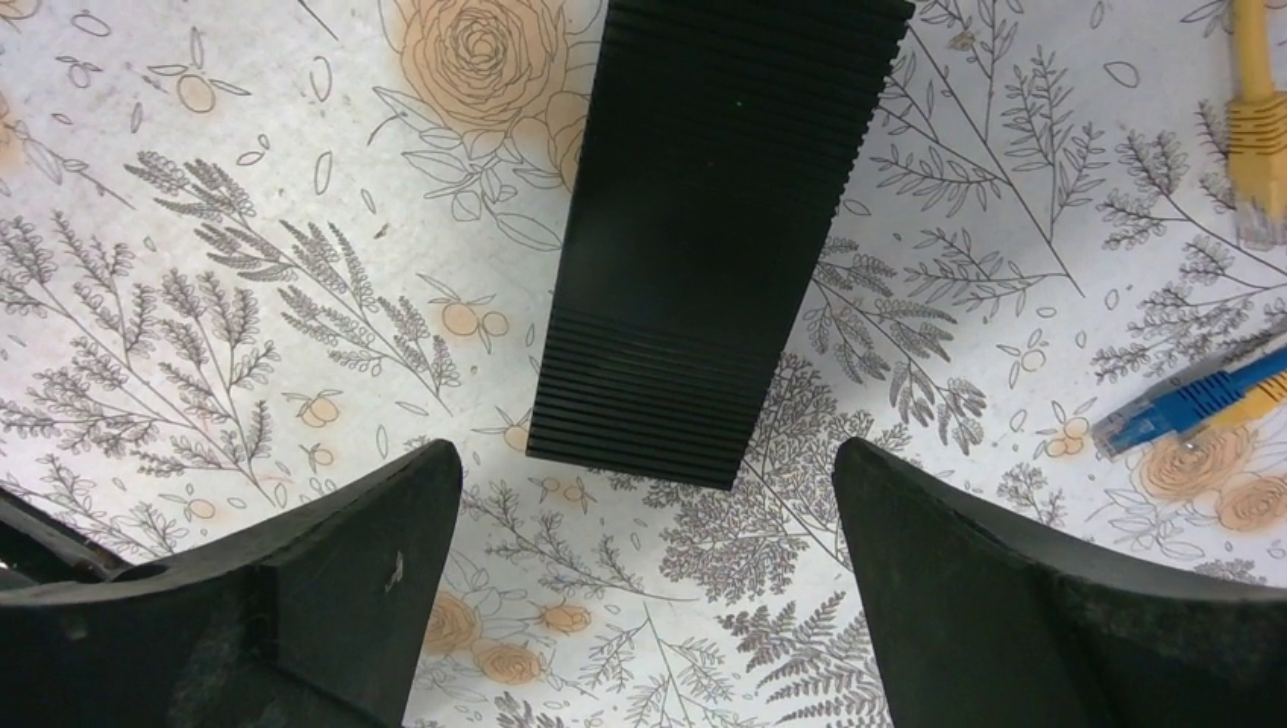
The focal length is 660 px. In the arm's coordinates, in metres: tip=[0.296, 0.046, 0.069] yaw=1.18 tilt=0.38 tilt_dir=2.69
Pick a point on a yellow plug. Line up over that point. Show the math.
Yellow plug: at (1257, 109)
Going straight down, the gripper lands at: (643, 365)
Error right in the image ≈ 0.163 m
Error up in the image ≈ 0.065 m
Image right, in the arm's axes = (cos(yaw), sin(yaw)) = (cos(1.18), sin(1.18)) = (0.381, 0.925)
Image up, in the arm's axes = (-sin(yaw), cos(yaw)) = (-0.925, 0.381)
Move = error right * image right + error up * image up = 0.163 * (0.381, 0.925) + 0.065 * (-0.925, 0.381) = (0.002, 0.176) m
Target = tip + move = (0.296, 0.046) + (0.002, 0.176) = (0.298, 0.222) m
Length of the move = sqrt(0.002^2 + 0.176^2) = 0.176 m
Already lined up (within 0.02 m)? 0.176 >= 0.02, so no
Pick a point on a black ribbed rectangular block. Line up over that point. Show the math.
Black ribbed rectangular block: at (739, 82)
Going straight down, the gripper lands at: (643, 365)
Error right in the image ≈ 0.022 m
Error up in the image ≈ 0.074 m
Image right, in the arm's axes = (cos(yaw), sin(yaw)) = (cos(1.18), sin(1.18)) = (0.381, 0.925)
Image up, in the arm's axes = (-sin(yaw), cos(yaw)) = (-0.925, 0.381)
Move = error right * image right + error up * image up = 0.022 * (0.381, 0.925) + 0.074 * (-0.925, 0.381) = (-0.060, 0.049) m
Target = tip + move = (0.296, 0.046) + (-0.060, 0.049) = (0.236, 0.095) m
Length of the move = sqrt((-0.060)^2 + 0.049^2) = 0.077 m
Already lined up (within 0.02 m)? 0.077 >= 0.02, so no
